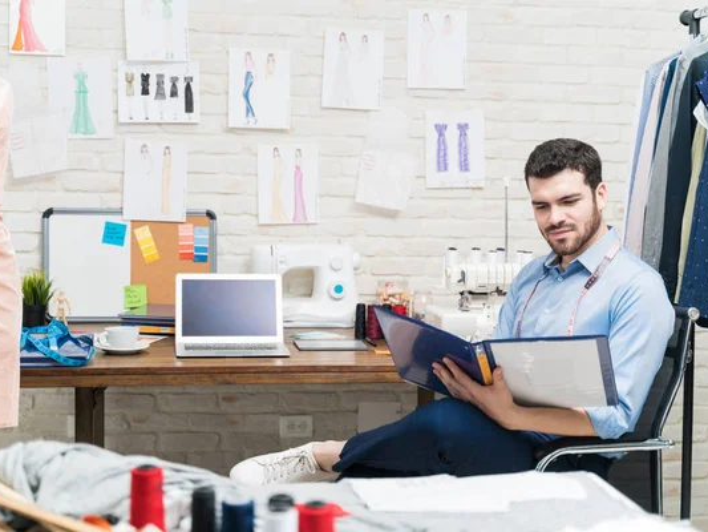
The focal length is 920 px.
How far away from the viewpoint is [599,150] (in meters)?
3.60

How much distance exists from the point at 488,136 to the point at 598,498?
2348 mm

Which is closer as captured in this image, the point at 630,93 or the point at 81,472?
the point at 81,472

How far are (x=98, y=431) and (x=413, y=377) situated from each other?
142cm

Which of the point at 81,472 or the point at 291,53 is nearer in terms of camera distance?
the point at 81,472

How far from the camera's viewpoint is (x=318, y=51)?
342 cm

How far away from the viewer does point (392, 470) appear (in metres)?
2.11

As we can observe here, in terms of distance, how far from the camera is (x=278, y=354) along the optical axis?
271 centimetres

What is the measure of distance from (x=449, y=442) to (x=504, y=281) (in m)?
1.01

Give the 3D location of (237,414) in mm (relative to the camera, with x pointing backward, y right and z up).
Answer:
(-3533, -449, -569)

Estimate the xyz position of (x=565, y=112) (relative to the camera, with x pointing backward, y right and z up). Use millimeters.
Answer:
(-3562, 812, 590)

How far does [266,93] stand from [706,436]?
7.13ft

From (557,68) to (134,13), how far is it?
5.23 feet

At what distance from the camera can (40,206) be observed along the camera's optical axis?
3343 millimetres

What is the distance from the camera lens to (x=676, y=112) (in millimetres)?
2919

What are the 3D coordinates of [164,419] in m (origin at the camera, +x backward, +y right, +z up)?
(-3.50, -0.72, -0.58)

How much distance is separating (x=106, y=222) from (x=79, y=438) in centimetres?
83

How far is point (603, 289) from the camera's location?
214 centimetres

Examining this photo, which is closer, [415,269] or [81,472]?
[81,472]

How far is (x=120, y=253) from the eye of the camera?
3376 millimetres

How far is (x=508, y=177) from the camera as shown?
352 cm
